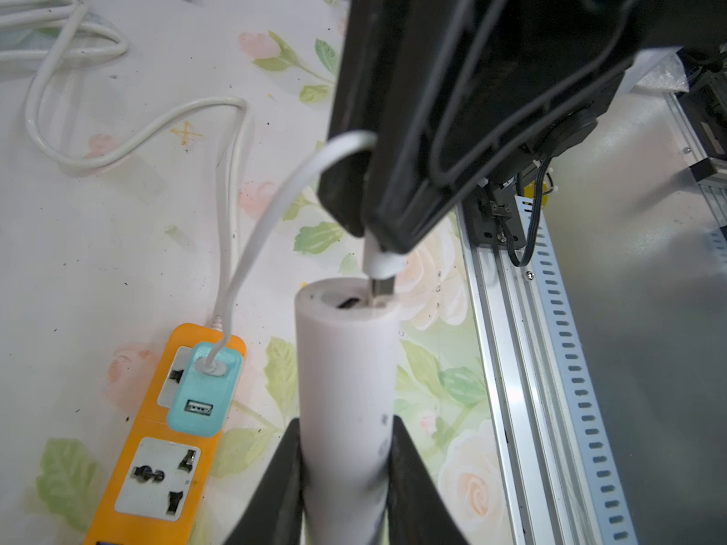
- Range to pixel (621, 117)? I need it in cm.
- Estimated at 54.8 cm.
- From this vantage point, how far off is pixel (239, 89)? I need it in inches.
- Approximately 12.1 in.
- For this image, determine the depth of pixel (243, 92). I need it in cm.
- It's about 30.9 cm away.
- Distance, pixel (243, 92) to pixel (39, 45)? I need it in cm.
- About 17.3 cm.
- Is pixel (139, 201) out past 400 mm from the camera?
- no
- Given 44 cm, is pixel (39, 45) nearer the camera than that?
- yes
